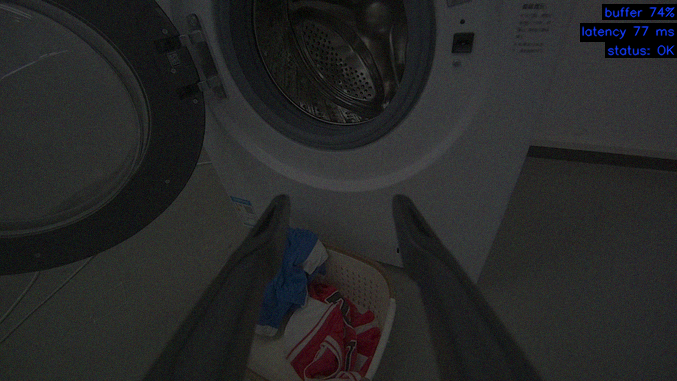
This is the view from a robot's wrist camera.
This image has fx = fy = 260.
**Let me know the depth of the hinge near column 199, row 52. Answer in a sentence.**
The depth of the hinge near column 199, row 52 is 17.4 inches.

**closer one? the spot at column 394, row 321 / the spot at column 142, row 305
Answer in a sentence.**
Comparing the spot at column 394, row 321 with the spot at column 142, row 305, the nearer to the camera is the spot at column 394, row 321.

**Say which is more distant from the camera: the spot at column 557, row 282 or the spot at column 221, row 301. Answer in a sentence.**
Between the spot at column 557, row 282 and the spot at column 221, row 301, the object deeper in the scene is the spot at column 557, row 282.

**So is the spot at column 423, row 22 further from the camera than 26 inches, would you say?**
no

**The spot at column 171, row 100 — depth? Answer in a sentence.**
Seen from the camera, the spot at column 171, row 100 lies at a depth of 16.7 inches.

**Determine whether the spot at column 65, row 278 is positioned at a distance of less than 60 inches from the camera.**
yes

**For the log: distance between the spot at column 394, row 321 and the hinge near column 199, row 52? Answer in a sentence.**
distance from the spot at column 394, row 321 to the hinge near column 199, row 52 is roughly 24.7 inches

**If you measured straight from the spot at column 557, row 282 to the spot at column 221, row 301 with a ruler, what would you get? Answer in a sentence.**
The spot at column 221, row 301 lies at a distance from the spot at column 557, row 282 of about 28.6 inches.

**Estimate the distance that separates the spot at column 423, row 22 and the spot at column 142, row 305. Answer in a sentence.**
The Euclidean distance from the spot at column 423, row 22 to the spot at column 142, row 305 measures 32.7 inches.

